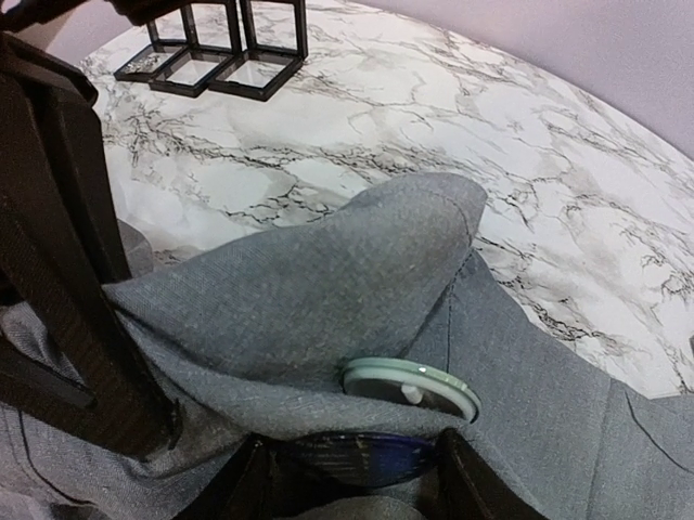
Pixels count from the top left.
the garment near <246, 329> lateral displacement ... left: 2.1 centimeters
